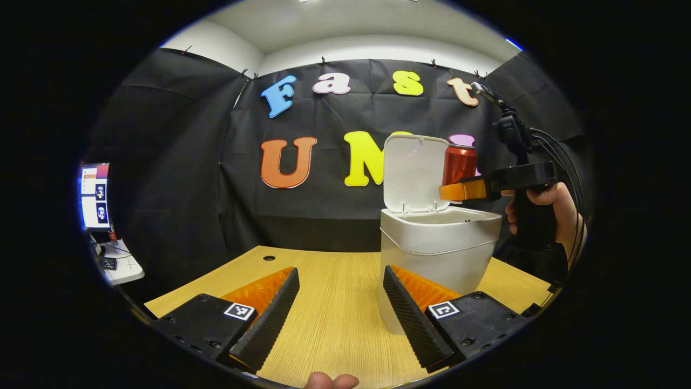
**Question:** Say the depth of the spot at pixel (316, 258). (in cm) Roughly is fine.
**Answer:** Maybe 64 centimeters.

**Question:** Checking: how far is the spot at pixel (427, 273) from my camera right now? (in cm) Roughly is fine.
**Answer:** The spot at pixel (427, 273) sits about 19 centimeters away.

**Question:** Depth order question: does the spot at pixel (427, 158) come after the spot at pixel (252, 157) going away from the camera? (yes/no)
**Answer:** No

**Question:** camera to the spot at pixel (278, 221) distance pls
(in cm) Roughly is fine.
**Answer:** I'd estimate 74 centimeters.

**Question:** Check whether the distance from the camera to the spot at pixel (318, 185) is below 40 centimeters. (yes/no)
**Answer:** No

